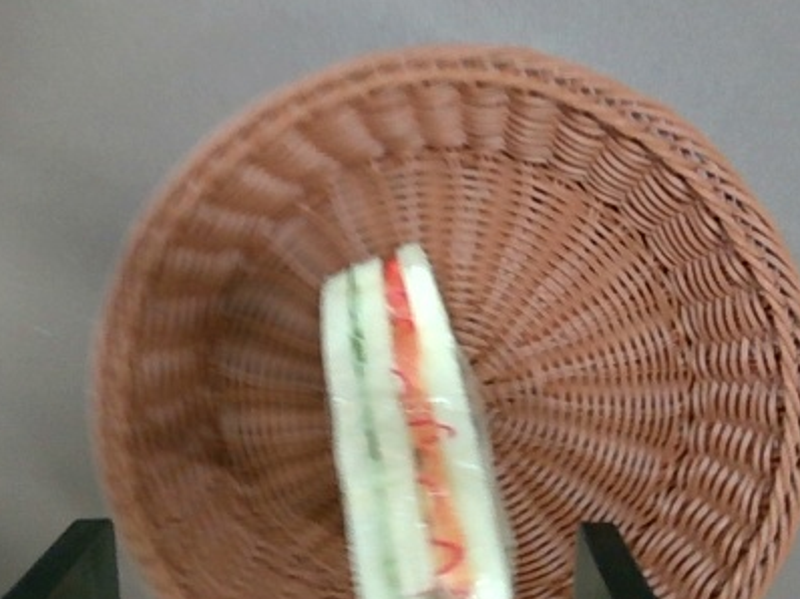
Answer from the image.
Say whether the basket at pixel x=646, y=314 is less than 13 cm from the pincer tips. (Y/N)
N

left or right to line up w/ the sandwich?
right

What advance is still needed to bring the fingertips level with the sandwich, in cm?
11.0

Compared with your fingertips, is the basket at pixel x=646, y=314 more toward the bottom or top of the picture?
top

